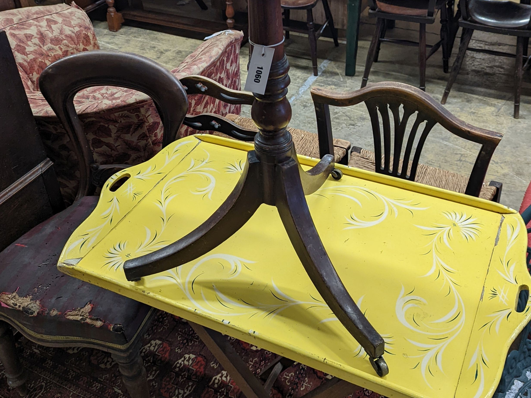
<question>Which of the table pedestal base @ (275, 191) or the surface at (82, 301) is the shorter distance from the camera?
[a] the table pedestal base @ (275, 191) [b] the surface at (82, 301)</question>
<answer>[a] the table pedestal base @ (275, 191)</answer>
<question>Guess how far the yellow butler's tray is from the lens.
[a] 65.4 centimetres [b] 110.5 centimetres</question>
<answer>[b] 110.5 centimetres</answer>
<question>depth of the surface at (258, 184)
[a] 108.4 centimetres [b] 228.1 centimetres [c] 24.5 centimetres [d] 51.5 centimetres</question>
<answer>[a] 108.4 centimetres</answer>
<question>Which is farther away in this picture, the surface at (344, 189) or the surface at (425, 328)?
[a] the surface at (425, 328) [b] the surface at (344, 189)</question>
<answer>[b] the surface at (344, 189)</answer>
